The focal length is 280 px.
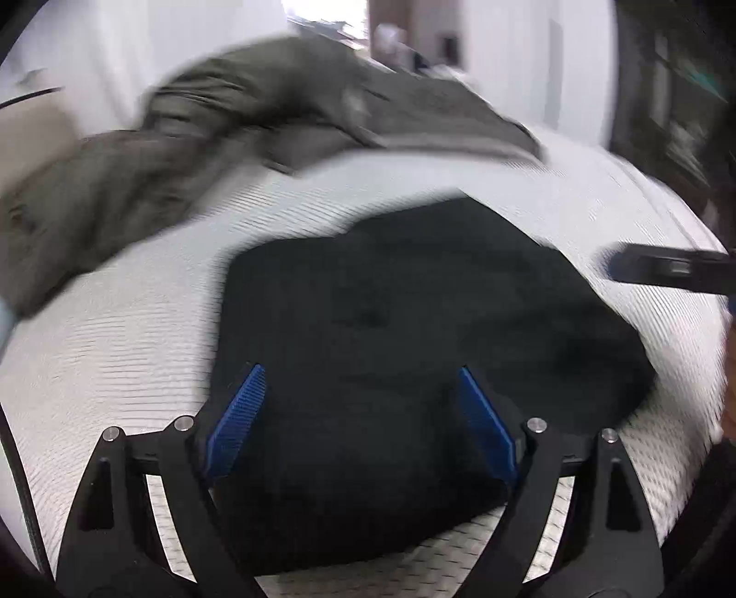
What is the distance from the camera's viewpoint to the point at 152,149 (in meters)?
0.375

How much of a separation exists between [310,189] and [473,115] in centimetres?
45.5

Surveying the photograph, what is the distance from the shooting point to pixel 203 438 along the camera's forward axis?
0.215ft

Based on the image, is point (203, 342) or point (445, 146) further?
point (445, 146)

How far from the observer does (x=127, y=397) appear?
0.188 metres

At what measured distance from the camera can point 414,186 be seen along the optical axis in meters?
0.444

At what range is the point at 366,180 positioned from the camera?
47.3cm

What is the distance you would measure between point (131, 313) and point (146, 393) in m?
0.142

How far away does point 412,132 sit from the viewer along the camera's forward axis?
53.4 centimetres

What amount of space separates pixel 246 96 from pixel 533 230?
63.9 cm

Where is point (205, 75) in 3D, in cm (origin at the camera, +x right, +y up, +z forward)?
(-41.6, 59.1, 49.8)

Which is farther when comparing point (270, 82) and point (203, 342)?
point (270, 82)

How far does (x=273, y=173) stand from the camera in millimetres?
538

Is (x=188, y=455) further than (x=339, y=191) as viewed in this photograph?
No

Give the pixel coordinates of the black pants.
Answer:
(414, 322)

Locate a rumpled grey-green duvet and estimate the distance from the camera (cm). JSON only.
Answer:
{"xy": [207, 129], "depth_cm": 45.2}

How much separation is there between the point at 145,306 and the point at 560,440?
0.401m

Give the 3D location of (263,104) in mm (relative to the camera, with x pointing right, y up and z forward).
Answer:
(-223, 439, 513)

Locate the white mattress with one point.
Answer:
(115,345)

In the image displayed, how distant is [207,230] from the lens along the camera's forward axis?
413 millimetres
